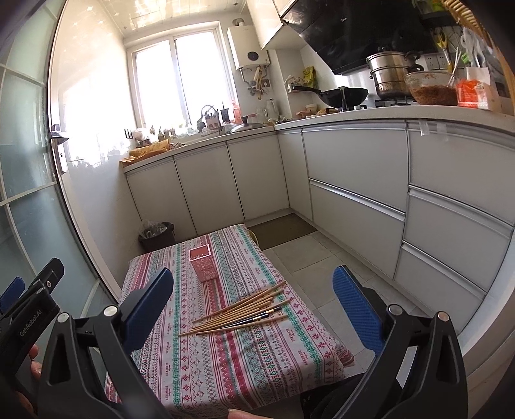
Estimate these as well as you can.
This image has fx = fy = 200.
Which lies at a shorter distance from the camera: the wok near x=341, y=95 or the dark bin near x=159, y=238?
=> wok
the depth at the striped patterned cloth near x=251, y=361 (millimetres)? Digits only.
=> 343
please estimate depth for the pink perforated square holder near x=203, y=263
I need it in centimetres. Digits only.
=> 62.3
